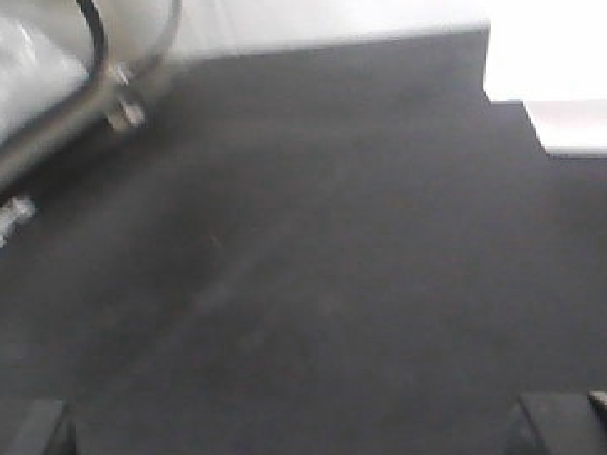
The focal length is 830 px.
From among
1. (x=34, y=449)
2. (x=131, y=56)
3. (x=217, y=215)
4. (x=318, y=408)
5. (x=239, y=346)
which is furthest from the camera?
(x=131, y=56)

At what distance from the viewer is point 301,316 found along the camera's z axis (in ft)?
1.603

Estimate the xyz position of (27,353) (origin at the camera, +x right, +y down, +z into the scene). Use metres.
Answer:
(-0.193, 0.088, 0.577)

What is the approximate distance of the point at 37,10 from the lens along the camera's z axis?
849 millimetres

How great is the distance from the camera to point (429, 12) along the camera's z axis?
31.30 inches

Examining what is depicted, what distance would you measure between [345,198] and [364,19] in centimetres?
32.0

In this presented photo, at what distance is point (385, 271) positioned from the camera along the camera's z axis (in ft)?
1.629

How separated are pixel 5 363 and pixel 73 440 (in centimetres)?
50.2

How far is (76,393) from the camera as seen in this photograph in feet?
1.667

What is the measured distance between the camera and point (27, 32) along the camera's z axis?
847mm

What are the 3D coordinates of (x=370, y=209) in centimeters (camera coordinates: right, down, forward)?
(4.6, -1.3, 57.0)

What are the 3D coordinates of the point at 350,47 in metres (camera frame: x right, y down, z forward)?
(0.051, -0.194, 0.896)

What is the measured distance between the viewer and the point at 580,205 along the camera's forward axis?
1.575 feet

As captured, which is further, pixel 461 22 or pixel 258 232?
pixel 461 22

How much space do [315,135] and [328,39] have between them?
216 millimetres

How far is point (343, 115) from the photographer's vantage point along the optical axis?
739 mm

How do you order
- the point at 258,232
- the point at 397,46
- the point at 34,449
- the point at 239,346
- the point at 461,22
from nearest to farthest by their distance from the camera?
the point at 34,449, the point at 239,346, the point at 258,232, the point at 461,22, the point at 397,46

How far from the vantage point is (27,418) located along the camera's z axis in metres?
0.105

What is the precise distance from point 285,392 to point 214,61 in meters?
0.681

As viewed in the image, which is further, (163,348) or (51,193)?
(51,193)

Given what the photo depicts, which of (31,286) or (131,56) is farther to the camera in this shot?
(131,56)

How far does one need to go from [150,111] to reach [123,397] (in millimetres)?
530

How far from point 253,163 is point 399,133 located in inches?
5.35
